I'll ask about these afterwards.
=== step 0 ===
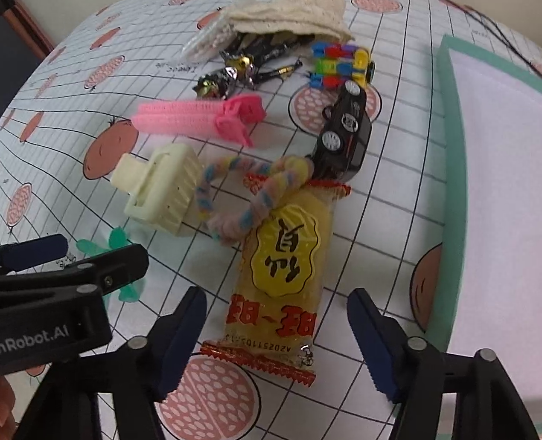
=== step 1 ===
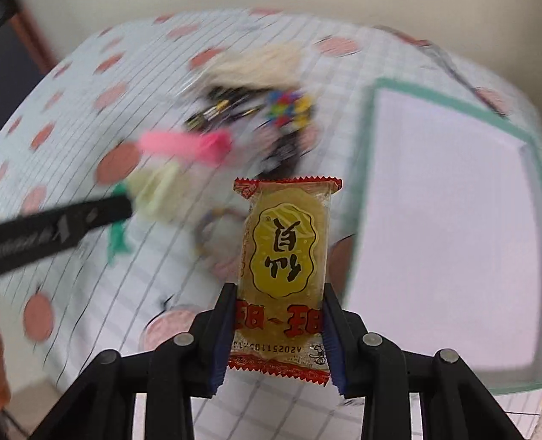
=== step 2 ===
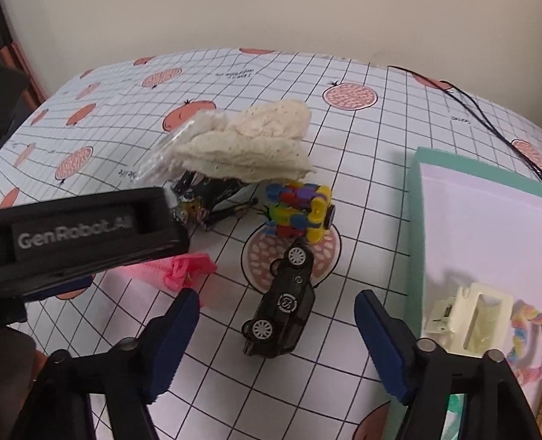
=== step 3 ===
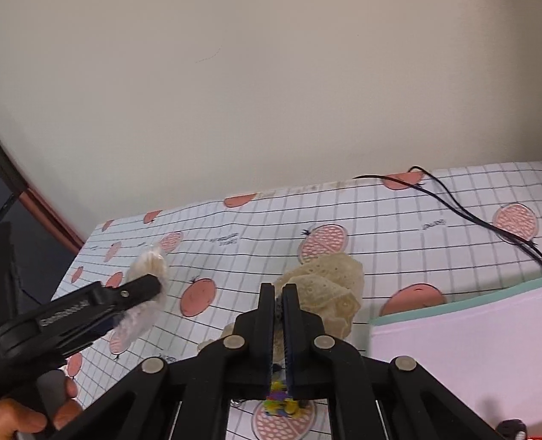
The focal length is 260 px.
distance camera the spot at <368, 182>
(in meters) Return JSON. {"answer_m": 0.392}
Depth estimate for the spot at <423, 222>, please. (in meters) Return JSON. {"answer_m": 0.291}
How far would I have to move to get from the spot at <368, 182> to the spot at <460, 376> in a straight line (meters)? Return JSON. {"answer_m": 0.311}
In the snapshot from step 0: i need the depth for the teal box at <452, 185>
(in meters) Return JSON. {"answer_m": 0.130}
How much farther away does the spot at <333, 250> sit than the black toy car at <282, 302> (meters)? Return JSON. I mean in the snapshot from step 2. {"answer_m": 0.043}
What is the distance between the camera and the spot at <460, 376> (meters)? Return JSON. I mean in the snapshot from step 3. {"answer_m": 0.154}
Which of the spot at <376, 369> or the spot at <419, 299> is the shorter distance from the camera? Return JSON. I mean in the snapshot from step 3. {"answer": "spot at <376, 369>"}
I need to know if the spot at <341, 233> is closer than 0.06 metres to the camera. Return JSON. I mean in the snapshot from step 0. {"answer": false}
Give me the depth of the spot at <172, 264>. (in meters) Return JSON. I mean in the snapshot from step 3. {"answer_m": 0.482}
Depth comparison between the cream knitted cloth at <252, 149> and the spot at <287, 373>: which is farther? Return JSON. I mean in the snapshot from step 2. {"answer": "cream knitted cloth at <252, 149>"}
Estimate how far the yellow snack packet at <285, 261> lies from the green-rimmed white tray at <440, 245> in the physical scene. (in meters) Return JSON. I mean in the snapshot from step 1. {"answer_m": 0.159}
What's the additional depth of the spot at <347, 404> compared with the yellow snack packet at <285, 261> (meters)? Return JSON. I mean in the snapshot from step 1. {"answer_m": 0.044}
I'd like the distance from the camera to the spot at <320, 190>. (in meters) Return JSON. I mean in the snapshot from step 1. {"answer_m": 0.115}
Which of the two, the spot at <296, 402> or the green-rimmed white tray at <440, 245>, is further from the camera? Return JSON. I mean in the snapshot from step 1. {"answer": "green-rimmed white tray at <440, 245>"}
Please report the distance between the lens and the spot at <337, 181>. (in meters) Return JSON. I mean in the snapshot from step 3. {"answer_m": 0.446}
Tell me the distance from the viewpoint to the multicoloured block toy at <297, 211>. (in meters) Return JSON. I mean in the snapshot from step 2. {"answer_m": 0.171}
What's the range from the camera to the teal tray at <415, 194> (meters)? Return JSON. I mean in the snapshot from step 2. {"answer_m": 0.178}
